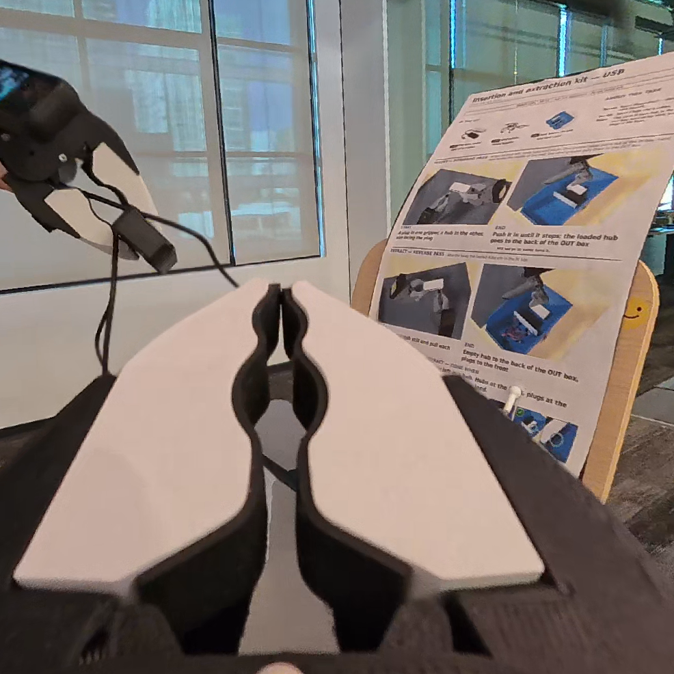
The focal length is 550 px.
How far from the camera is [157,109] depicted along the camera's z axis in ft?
10.029

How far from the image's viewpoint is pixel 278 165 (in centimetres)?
360.3

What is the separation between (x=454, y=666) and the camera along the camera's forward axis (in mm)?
55

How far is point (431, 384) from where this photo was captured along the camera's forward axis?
3.79 inches

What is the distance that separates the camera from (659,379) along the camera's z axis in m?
3.396

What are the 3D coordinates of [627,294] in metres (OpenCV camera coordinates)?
(0.222, -0.034, 0.450)

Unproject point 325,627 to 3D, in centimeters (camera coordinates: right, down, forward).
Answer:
(-1.4, 26.9, 52.5)

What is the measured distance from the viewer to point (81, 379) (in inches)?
116.19

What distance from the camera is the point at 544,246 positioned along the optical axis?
1.685 feet

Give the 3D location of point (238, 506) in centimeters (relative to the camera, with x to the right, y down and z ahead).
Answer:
(-1.3, 2.2, 7.3)

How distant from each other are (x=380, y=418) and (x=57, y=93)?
353mm

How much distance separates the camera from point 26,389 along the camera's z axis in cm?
278.0

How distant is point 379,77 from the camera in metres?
3.462
